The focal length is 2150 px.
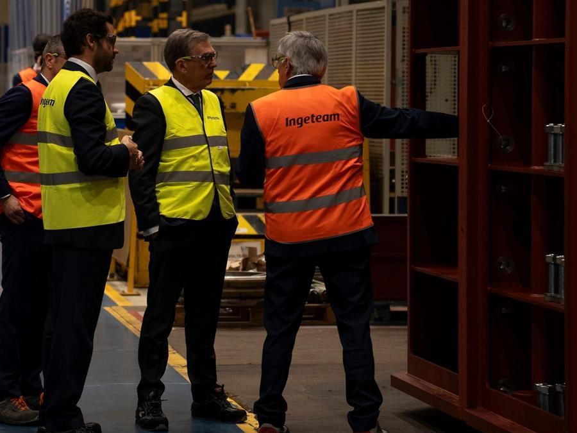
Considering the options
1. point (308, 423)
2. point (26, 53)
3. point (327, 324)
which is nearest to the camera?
point (308, 423)

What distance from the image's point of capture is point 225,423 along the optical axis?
10.8 meters

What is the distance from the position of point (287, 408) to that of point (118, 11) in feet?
133

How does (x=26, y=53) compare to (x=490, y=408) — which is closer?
(x=490, y=408)

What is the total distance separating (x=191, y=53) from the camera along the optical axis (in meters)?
10.2

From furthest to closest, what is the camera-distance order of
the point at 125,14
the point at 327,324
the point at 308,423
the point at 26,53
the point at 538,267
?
the point at 125,14, the point at 26,53, the point at 327,324, the point at 308,423, the point at 538,267

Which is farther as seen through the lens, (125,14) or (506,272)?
(125,14)

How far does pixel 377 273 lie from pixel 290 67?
6.42 meters

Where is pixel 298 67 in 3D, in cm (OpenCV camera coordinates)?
(4, -66, 957)

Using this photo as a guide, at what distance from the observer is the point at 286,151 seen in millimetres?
9502

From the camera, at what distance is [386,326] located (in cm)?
1611

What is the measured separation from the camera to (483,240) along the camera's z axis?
30.9ft

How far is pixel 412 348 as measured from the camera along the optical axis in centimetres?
1095

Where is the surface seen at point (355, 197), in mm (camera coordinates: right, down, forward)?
(298, -83, 9569)

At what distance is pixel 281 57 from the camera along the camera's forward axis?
31.6 feet

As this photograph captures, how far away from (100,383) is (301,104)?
3509 millimetres

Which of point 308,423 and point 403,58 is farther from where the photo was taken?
point 403,58

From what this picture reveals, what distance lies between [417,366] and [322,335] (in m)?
4.56

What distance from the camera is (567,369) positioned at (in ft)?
27.3

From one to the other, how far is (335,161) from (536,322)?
1128 millimetres

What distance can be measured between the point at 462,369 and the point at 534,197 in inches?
40.4

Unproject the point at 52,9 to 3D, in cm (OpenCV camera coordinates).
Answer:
(-421, -370, 3853)

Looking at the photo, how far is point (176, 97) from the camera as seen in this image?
10.3m
